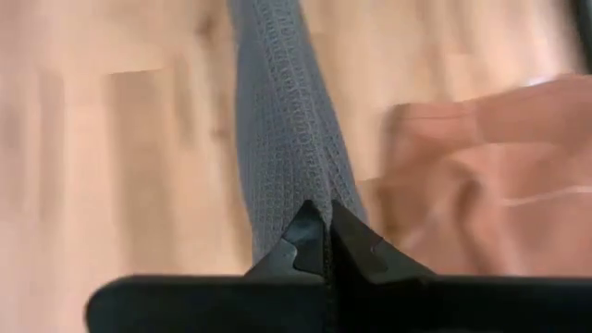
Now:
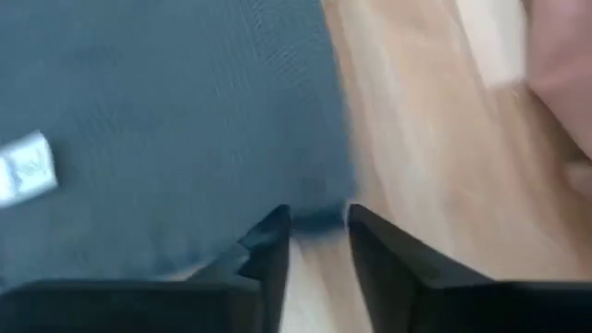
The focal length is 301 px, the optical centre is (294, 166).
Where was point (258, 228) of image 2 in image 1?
on the gripper
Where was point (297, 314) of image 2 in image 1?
hidden
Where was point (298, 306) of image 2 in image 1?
hidden
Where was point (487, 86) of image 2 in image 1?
[357, 179]
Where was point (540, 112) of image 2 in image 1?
[382, 198]
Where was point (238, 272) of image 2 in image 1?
on the gripper
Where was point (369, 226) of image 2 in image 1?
on the gripper
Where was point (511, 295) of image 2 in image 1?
on the gripper
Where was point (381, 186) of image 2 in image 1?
hidden
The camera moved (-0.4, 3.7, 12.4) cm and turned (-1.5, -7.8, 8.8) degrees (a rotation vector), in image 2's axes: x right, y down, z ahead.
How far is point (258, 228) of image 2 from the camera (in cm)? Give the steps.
Match in image 1: it moves with the camera, so can't triangulate
Depth by eye ≈ 8.1 cm
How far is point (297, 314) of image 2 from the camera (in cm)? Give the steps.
Match in image 1: hidden, so can't triangulate
Depth by eye ≈ 15.2 cm
